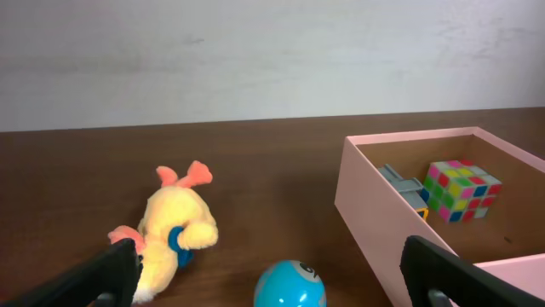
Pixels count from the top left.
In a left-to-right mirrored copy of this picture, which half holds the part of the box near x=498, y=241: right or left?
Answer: left
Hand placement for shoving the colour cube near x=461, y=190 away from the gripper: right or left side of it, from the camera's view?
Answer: left
